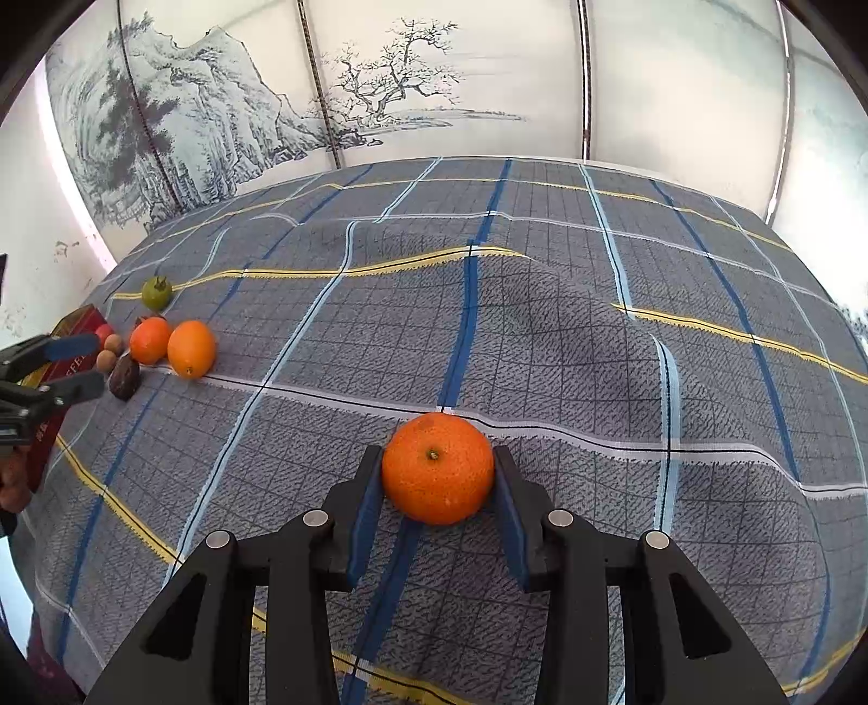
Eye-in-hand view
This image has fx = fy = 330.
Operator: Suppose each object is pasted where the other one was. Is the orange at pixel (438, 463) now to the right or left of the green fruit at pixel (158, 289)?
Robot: left
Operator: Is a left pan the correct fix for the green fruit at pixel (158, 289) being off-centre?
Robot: yes
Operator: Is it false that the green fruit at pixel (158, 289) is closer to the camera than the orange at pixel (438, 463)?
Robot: yes
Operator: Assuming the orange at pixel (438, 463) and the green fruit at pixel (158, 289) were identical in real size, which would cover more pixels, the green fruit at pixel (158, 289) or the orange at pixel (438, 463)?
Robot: the orange
